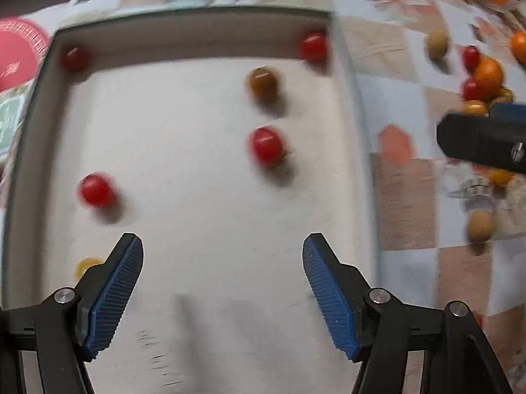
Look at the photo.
### What's the minimum gripper opening that fits around the brown fruit? A rough figure will do.
19 mm

### In this picture, how far from the camera is the white tray? A rough figure will do.
148 mm

### Camera-to-brown fruit range? A rough figure will do.
172 mm

### how far between the brown fruit at column 263, row 82 and the white tray at column 201, row 311
A rough figure will do.
140 mm

